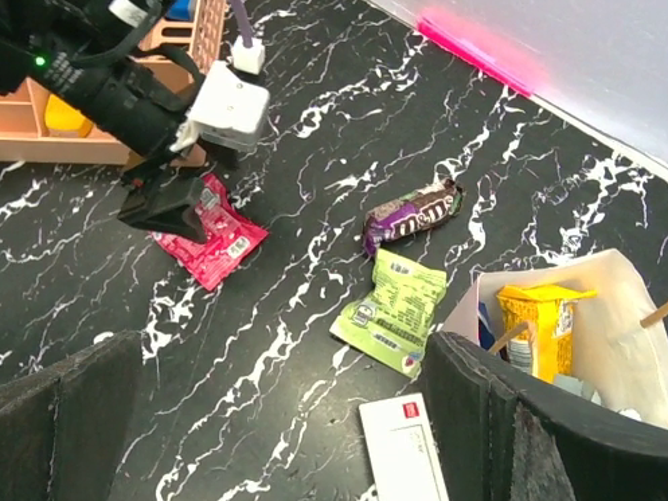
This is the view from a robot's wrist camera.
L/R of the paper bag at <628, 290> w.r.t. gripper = right
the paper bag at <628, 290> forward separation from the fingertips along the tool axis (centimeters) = 10.8
